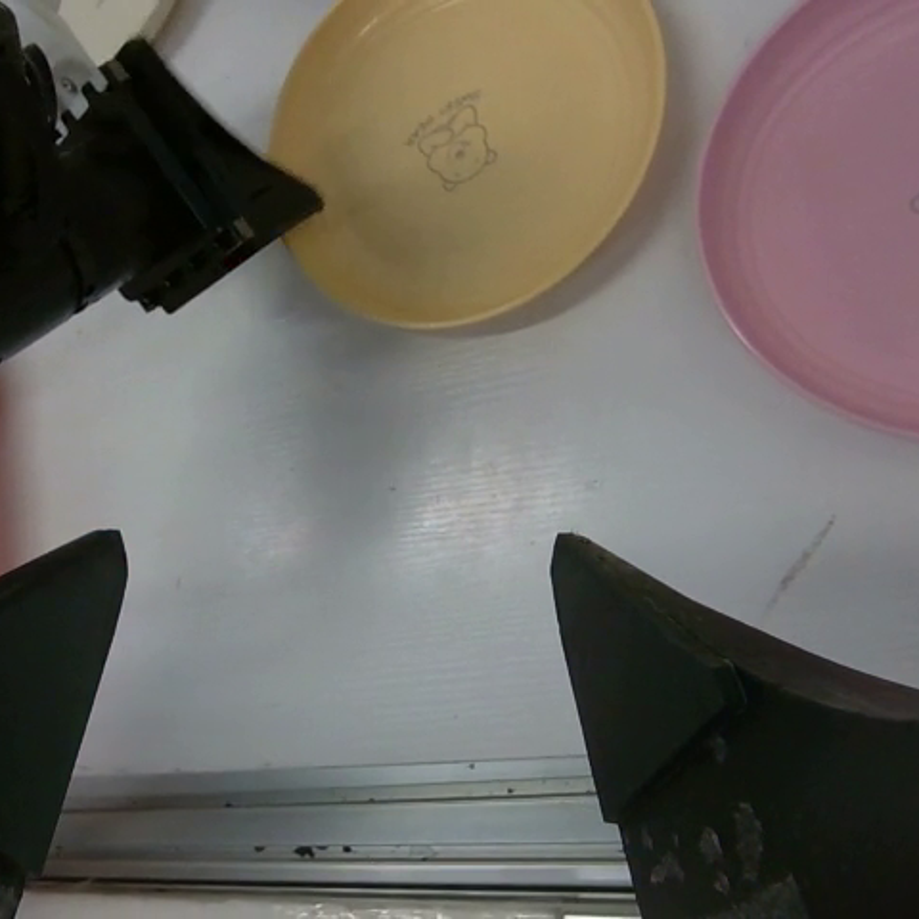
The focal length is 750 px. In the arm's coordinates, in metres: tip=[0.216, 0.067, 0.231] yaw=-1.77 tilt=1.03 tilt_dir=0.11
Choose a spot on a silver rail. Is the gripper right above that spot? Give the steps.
Silver rail: at (347, 843)
Spot straight below the gripper: (573, 534)
Offset right in the image ~ -0.120 m
Offset up in the image ~ -0.162 m
Image right, in the arm's axes = (cos(yaw), sin(yaw)) = (cos(-1.77), sin(-1.77)) = (-0.198, -0.980)
Image up, in the arm's axes = (-sin(yaw), cos(yaw)) = (0.980, -0.198)
Move = offset right * image right + offset up * image up = -0.120 * (-0.198, -0.980) + (-0.162) * (0.980, -0.198) = (-0.135, 0.150) m
Target = tip + move = (0.216, 0.067) + (-0.135, 0.150) = (0.081, 0.217) m
Distance to move = sqrt((-0.135)**2 + 0.150**2) = 0.202 m
Lined up (within 0.02 m)? 0.202 >= 0.02, so no
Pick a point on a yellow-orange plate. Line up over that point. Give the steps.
Yellow-orange plate: at (471, 154)
Spot straight below the gripper: (573, 534)
Offset right in the image ~ -0.045 m
Offset up in the image ~ 0.189 m
Image right, in the arm's axes = (cos(yaw), sin(yaw)) = (cos(-1.77), sin(-1.77)) = (-0.198, -0.980)
Image up, in the arm's axes = (-sin(yaw), cos(yaw)) = (0.980, -0.198)
Move = offset right * image right + offset up * image up = -0.045 * (-0.198, -0.980) + 0.189 * (0.980, -0.198) = (0.194, 0.007) m
Target = tip + move = (0.216, 0.067) + (0.194, 0.007) = (0.410, 0.074) m
Distance to move = sqrt(0.194**2 + 0.007**2) = 0.194 m
Lined up before the move (within 0.02 m)? 0.194 >= 0.02, so no
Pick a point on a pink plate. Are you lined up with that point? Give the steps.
Pink plate: at (845, 249)
Spot straight below the gripper: (573, 534)
Offset right in the image ~ 0.111 m
Offset up in the image ~ 0.116 m
Image right, in the arm's axes = (cos(yaw), sin(yaw)) = (cos(-1.77), sin(-1.77)) = (-0.198, -0.980)
Image up, in the arm's axes = (-sin(yaw), cos(yaw)) = (0.980, -0.198)
Move = offset right * image right + offset up * image up = 0.111 * (-0.198, -0.980) + 0.116 * (0.980, -0.198) = (0.092, -0.132) m
Target = tip + move = (0.216, 0.067) + (0.092, -0.132) = (0.308, -0.065) m
Distance to move = sqrt(0.092**2 + (-0.132)**2) = 0.161 m
Lined up (within 0.02 m)? 0.161 >= 0.02, so no
